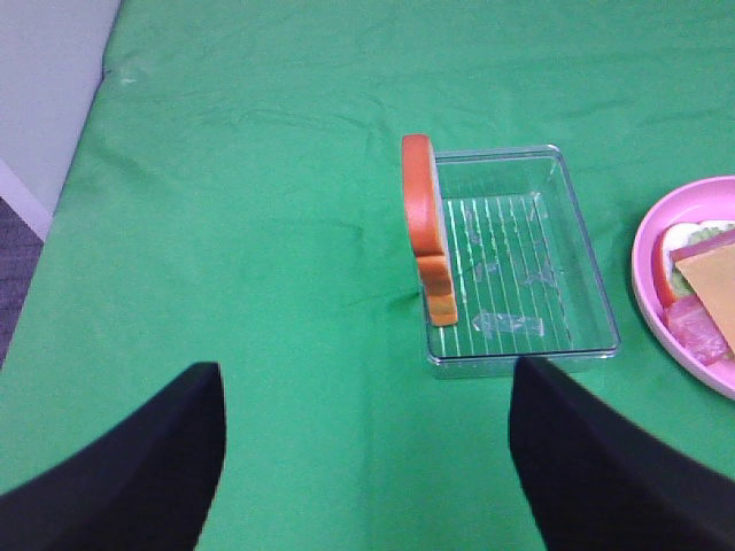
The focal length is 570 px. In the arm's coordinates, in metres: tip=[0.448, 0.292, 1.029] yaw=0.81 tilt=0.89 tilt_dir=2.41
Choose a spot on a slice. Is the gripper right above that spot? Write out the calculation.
Slice: at (422, 198)
Where the gripper would land: (372, 525)
Gap right in the image ~ 0.033 m
Gap up in the image ~ 0.179 m
Image right, in the arm's axes = (cos(yaw), sin(yaw)) = (cos(0.81), sin(0.81)) = (0.689, 0.724)
Image up, in the arm's axes = (-sin(yaw), cos(yaw)) = (-0.724, 0.689)
Move = gap right * image right + gap up * image up = 0.033 * (0.689, 0.724) + 0.179 * (-0.724, 0.689) = (-0.107, 0.147) m
Goal = tip + move = (0.448, 0.292) + (-0.107, 0.147) = (0.341, 0.439) m
Length of the move = sqrt((-0.107)**2 + 0.147**2) = 0.182 m
Lined up (within 0.02 m)? 0.182 >= 0.02, so no
